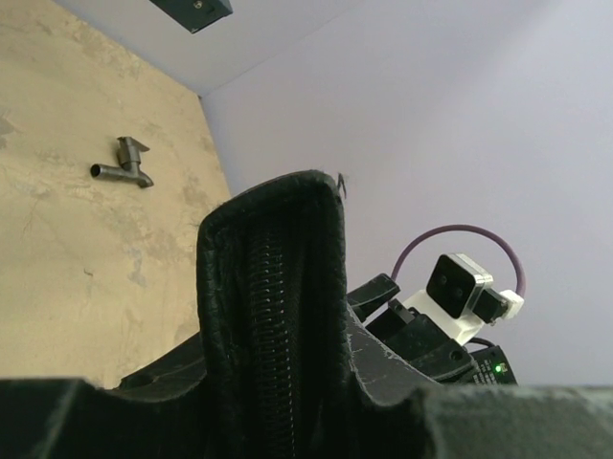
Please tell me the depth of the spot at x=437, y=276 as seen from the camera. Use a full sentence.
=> The distance from the camera to the spot at x=437, y=276 is 33.6 centimetres.
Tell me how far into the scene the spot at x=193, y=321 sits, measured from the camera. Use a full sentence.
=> The camera sees the spot at x=193, y=321 at a depth of 63.3 centimetres.
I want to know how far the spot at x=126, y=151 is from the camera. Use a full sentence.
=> The distance from the camera to the spot at x=126, y=151 is 61.9 centimetres.
